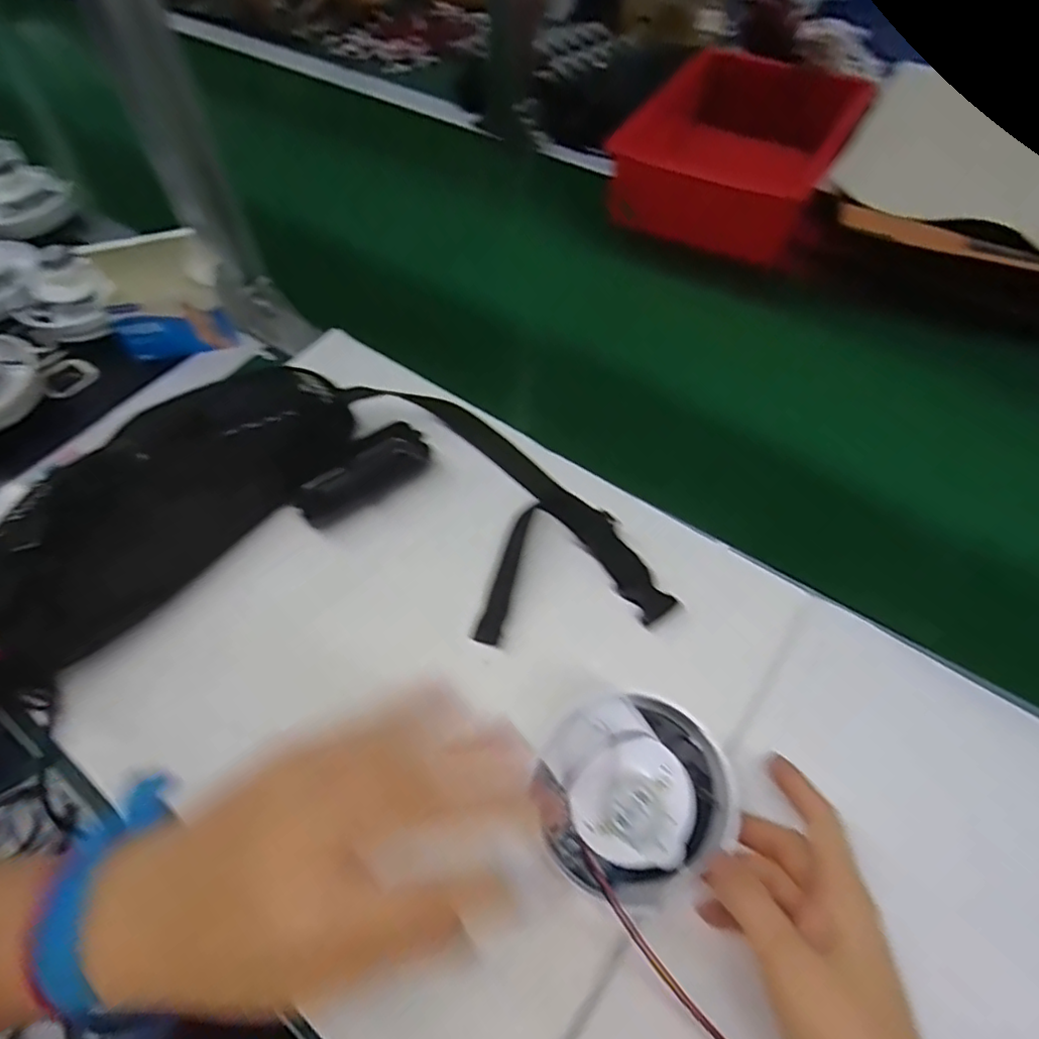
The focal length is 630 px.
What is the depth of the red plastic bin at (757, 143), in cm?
69.8
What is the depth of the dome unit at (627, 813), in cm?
34.2
